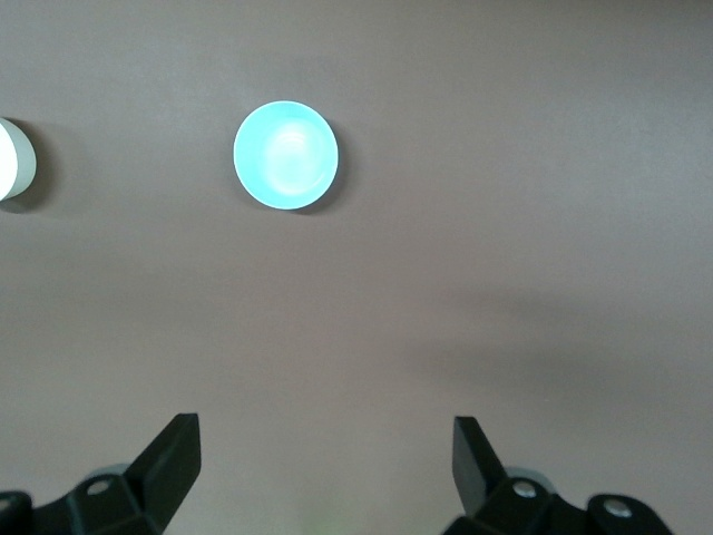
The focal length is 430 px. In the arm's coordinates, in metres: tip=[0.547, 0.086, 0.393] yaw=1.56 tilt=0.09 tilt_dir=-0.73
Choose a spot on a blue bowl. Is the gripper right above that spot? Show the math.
Blue bowl: at (286, 155)
Where the gripper would land: (365, 259)
Offset right in the image ≈ -0.094 m
Offset up in the image ≈ 0.130 m
Image right, in the arm's axes = (cos(yaw), sin(yaw)) = (cos(1.56), sin(1.56)) = (0.011, 1.000)
Image up, in the arm's axes = (-sin(yaw), cos(yaw)) = (-1.000, 0.011)
Move = offset right · image right + offset up · image up = -0.094 · (0.011, 1.000) + 0.130 · (-1.000, 0.011) = (-0.131, -0.093) m
Goal = tip + move = (0.547, 0.086) + (-0.131, -0.093) = (0.416, -0.007) m
Length of the move = √((-0.131)² + (-0.093)²) = 0.161 m
Lined up (within 0.02 m)? 0.161 ≥ 0.02, so no
